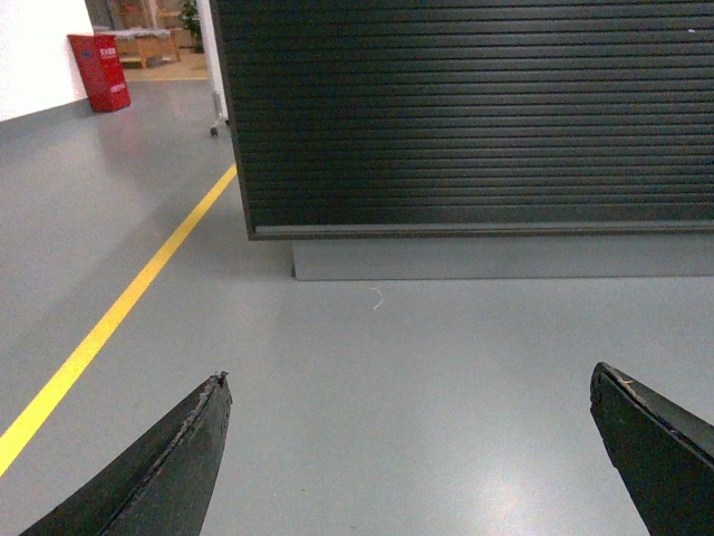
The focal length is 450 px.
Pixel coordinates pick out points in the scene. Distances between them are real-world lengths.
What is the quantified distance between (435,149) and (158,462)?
3.123ft

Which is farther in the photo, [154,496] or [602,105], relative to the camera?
[602,105]

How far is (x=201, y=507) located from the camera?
8.6 cm

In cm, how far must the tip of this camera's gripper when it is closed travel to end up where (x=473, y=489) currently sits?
66.7

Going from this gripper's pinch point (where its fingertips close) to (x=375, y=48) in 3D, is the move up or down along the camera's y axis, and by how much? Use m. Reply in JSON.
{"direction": "up", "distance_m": 0.464}

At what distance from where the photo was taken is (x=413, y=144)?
95.4 centimetres

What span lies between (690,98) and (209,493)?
113.6 cm

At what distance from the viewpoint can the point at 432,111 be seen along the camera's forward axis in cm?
92.0

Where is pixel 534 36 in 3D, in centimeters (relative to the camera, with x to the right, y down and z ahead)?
(31.6, -45.9, 85.2)

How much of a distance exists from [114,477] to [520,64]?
3.218 feet

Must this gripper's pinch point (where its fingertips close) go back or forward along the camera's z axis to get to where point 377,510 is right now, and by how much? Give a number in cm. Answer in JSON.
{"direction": "forward", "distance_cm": 54.8}

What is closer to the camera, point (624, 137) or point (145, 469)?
point (145, 469)

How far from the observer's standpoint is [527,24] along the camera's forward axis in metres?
0.841

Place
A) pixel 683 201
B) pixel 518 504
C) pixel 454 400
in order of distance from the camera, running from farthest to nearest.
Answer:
pixel 683 201
pixel 454 400
pixel 518 504

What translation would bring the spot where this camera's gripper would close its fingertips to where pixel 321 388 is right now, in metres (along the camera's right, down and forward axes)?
(-0.100, 0.192, 0.758)

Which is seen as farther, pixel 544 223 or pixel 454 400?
pixel 544 223

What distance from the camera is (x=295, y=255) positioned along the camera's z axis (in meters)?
1.149

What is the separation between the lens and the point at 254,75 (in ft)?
2.924

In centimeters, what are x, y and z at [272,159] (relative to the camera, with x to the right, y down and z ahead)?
(-21.1, -25.6, 97.7)

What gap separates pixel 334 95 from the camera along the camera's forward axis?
2.977 ft

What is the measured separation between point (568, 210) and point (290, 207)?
63.7 centimetres

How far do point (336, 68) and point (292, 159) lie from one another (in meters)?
0.207

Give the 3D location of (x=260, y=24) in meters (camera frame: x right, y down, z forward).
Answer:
(-0.207, -0.480, 0.845)

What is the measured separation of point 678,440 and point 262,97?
964 mm

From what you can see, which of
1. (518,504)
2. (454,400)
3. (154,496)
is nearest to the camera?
(154,496)

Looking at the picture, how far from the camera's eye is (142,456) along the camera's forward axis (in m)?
0.074

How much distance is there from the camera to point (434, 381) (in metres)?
0.868
